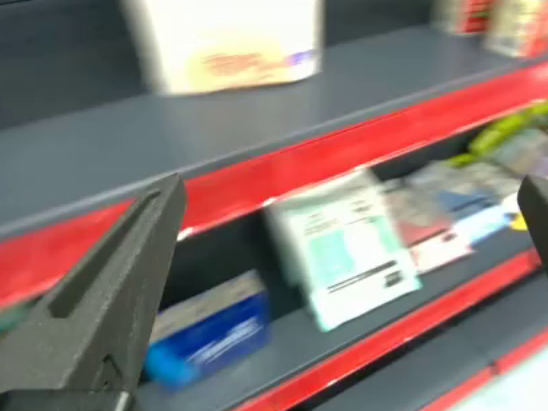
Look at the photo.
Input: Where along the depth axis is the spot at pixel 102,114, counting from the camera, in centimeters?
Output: 41.8cm
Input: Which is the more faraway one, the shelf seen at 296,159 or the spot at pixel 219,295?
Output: the spot at pixel 219,295
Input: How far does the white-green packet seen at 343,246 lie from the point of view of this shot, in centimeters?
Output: 69.2cm
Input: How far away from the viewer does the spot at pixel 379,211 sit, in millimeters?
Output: 720mm
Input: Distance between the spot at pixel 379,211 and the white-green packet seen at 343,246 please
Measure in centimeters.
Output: 9.0cm
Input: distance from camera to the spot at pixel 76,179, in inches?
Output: 13.6in
